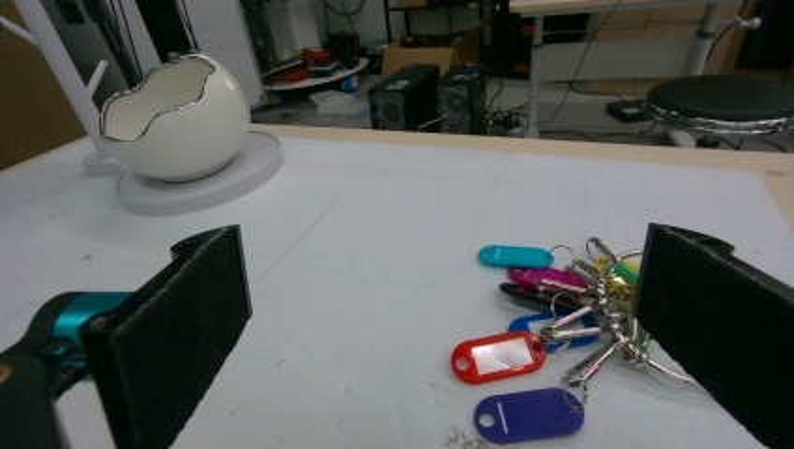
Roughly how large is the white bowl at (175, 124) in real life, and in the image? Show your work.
Real span ~ 12.2 cm
Opposite edges: (114, 154), (240, 91)
Apparent span = sqrt((240 - 114)**2 + (154 - 91)**2) = 141 px
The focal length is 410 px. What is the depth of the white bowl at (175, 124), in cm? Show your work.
Depth = focal length * real span / apparent span = 410 * 12.2 / 141 = 35.5 cm
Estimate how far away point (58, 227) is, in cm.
37.7
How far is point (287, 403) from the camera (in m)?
0.200
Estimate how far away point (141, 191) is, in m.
0.388
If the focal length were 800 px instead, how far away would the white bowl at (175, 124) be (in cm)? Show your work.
Depth = focal length * real span / apparent span = 800 * 12.2 / 141 = 69.2 cm
